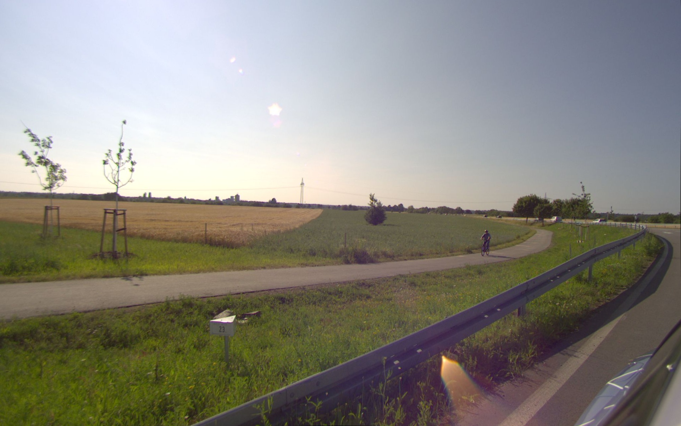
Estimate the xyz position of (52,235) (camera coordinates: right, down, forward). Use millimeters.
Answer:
(-17094, 1514, 21239)

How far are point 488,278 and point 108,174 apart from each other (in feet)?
49.1

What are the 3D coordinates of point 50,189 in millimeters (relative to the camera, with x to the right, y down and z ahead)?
(-15943, -1030, 19693)

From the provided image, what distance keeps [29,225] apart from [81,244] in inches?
678

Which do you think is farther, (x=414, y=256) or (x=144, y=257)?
(x=414, y=256)

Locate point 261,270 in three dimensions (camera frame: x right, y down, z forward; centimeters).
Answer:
(-246, 196, 1163)

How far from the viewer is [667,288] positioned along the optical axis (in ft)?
23.4

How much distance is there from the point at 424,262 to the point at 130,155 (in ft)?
44.7

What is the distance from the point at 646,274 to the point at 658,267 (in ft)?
5.94

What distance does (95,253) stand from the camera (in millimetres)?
13009

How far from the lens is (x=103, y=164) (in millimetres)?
12874

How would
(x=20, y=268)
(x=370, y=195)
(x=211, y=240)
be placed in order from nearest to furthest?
(x=20, y=268), (x=211, y=240), (x=370, y=195)

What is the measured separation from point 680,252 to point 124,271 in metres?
18.8

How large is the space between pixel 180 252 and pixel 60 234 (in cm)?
1092

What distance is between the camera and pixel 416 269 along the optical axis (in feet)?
47.0

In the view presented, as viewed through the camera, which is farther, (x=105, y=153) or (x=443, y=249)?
(x=443, y=249)

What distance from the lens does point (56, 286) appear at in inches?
308

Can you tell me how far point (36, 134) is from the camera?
19.5 meters

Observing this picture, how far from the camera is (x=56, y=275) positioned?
8964 millimetres

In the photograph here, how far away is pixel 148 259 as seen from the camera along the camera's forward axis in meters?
13.0

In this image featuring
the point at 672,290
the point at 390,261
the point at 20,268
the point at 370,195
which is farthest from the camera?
the point at 370,195

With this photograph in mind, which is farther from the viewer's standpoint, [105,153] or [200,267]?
[105,153]

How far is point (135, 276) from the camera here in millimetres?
9394
